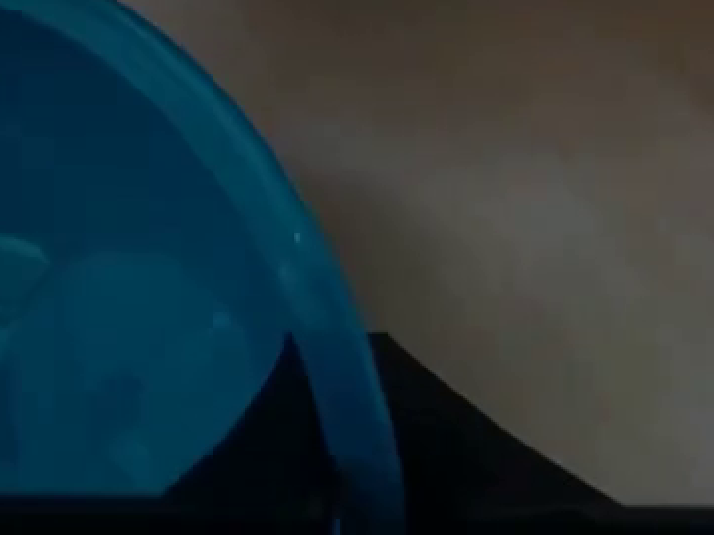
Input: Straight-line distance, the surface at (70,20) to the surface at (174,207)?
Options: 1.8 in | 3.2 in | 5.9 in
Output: 1.8 in
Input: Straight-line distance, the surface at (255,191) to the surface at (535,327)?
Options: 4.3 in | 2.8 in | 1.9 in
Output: 2.8 in
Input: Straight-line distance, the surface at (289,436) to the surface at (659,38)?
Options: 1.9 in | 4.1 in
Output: 4.1 in
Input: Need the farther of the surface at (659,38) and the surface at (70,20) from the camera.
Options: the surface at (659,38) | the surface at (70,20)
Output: the surface at (659,38)
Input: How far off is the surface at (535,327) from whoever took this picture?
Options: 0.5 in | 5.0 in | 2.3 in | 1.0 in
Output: 5.0 in
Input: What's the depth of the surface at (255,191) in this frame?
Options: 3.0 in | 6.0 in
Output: 3.0 in
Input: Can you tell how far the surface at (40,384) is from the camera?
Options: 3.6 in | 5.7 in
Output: 5.7 in
